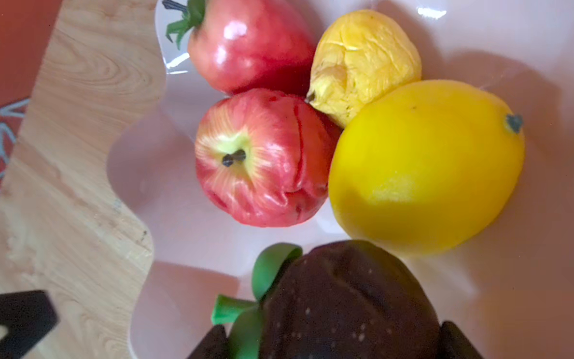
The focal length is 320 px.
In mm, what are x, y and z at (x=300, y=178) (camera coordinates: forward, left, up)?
(142, -7, 1)

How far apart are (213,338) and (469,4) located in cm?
15.8

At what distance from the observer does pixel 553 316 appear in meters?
0.096

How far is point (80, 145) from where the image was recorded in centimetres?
37.0

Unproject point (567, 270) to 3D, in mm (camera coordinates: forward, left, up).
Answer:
(97, -94, -29)

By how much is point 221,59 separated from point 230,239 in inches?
3.73

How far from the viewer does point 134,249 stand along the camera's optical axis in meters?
0.303

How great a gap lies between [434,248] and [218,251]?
12.3 cm

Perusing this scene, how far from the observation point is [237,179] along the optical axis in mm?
151

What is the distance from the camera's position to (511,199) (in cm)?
11.9

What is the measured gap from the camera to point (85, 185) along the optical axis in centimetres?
35.6

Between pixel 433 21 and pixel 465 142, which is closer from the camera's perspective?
pixel 465 142

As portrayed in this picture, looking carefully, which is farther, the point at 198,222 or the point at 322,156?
the point at 198,222

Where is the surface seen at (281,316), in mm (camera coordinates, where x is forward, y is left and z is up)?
(82, 1, -31)

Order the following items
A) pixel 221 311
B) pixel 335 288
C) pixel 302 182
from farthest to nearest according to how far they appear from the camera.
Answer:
pixel 302 182, pixel 221 311, pixel 335 288

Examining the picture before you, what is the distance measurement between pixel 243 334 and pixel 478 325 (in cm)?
9.1

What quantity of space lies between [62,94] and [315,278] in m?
0.426

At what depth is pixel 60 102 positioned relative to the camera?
1.327 ft

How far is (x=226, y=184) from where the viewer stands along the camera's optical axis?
15.5 cm

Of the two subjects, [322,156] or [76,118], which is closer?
[322,156]

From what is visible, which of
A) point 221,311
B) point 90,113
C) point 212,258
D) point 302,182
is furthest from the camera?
point 90,113

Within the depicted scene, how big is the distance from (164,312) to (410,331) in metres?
0.149

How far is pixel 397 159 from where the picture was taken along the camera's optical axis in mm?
109
